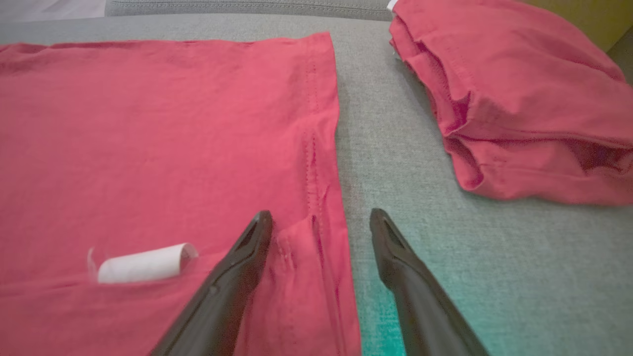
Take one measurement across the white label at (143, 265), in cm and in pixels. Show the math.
Physical size ≈ 1.0 cm
Edge pixels: (143, 252), (145, 282)
Size in the image = sqrt((145 - 143)^2 + (282 - 252)^2) = 30 px
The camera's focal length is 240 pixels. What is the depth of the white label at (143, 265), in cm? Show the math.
Depth = focal length * physical size / size in the image = 240 * 1.0 / 30 = 8.0 cm
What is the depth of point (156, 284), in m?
0.081
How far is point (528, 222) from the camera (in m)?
0.116
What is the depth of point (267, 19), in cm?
23.5
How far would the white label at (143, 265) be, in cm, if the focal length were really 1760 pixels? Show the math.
Depth = focal length * physical size / size in the image = 1760 * 1.0 / 30 = 58.7 cm
